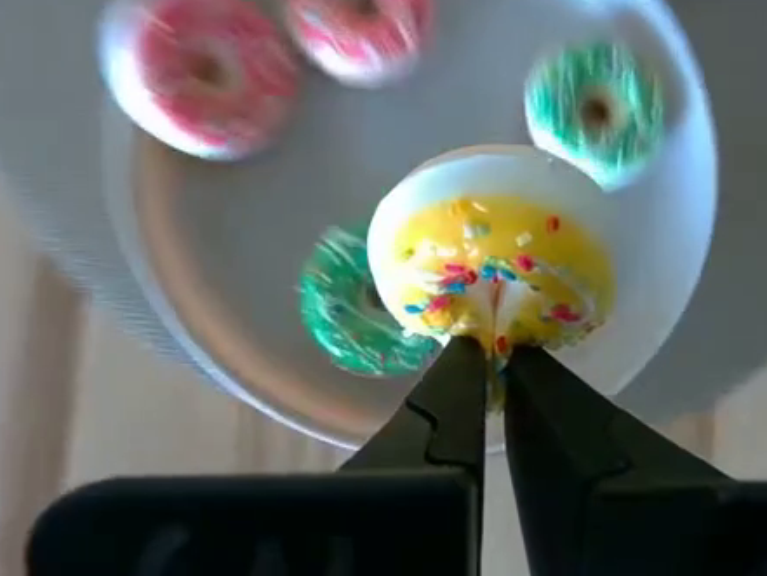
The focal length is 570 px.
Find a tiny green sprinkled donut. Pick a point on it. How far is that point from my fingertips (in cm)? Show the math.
Where the fingertips would meet: pixel (506, 367), depth ≈ 11.0 cm
Tiny green sprinkled donut: pixel (592, 91), depth ≈ 20.5 cm
Ahead = object depth − fingertip depth = 20.5 − 11.0 = 9.5 cm
Right of the fingertips ≈ 4.0 cm
Down from the fingertips ≈ -8.4 cm
Total distance = √(ahead² + right² + down²) = √(9.5² + 4.0² + (-8.4)²) = 13.3 cm
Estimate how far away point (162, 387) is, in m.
0.19
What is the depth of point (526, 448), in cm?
8.4
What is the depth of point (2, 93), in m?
0.19
